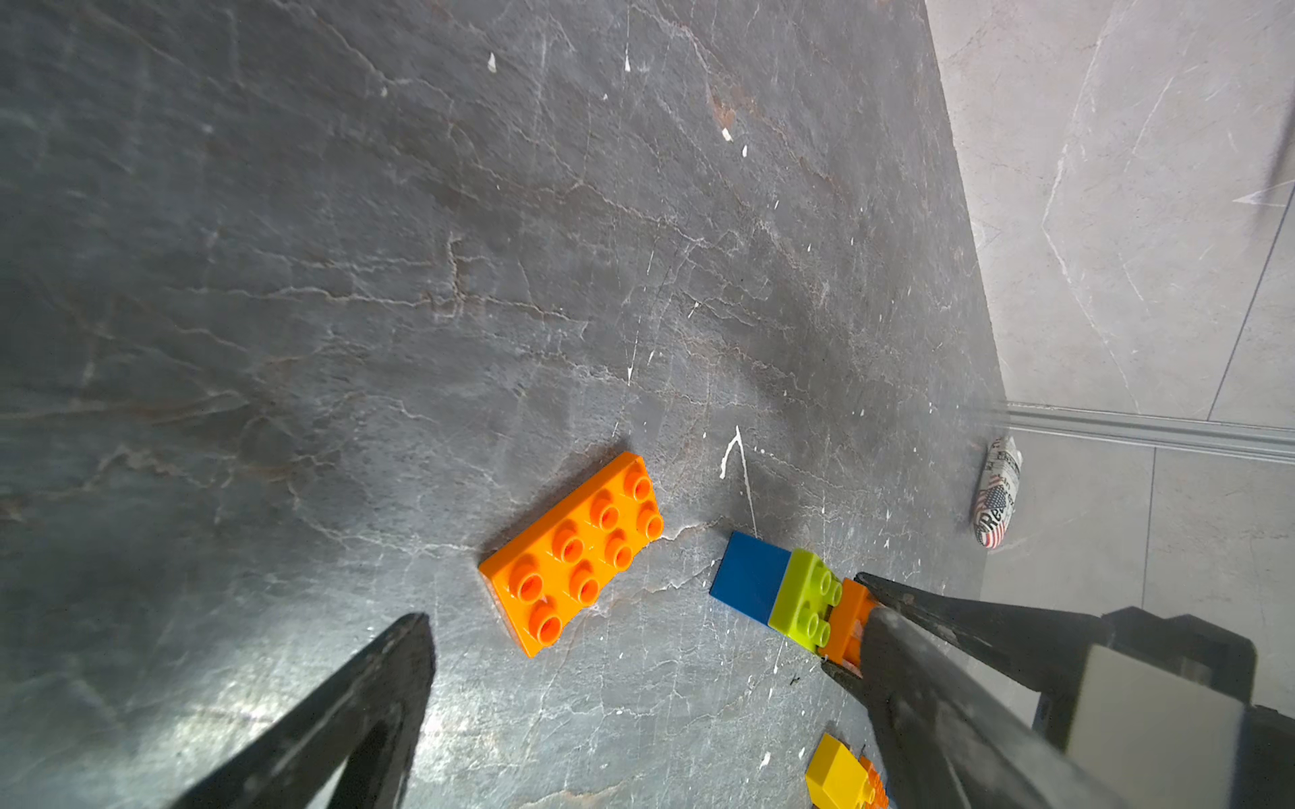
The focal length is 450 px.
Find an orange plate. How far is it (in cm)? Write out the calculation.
Position in the image: (550, 571)
Endpoints: (504, 613), (653, 496)
Size in the image = √((653 - 504)² + (613 - 496)²) = 189 px
Physical size ≈ 6.2 cm
Depth = focal length · physical size / size in the image = 450 · 6.2 / 189 = 14.8 cm
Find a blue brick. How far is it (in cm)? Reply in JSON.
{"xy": [749, 580], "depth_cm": 20.7}
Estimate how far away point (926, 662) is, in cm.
7.6
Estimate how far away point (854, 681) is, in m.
0.19
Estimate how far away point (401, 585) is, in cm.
12.1
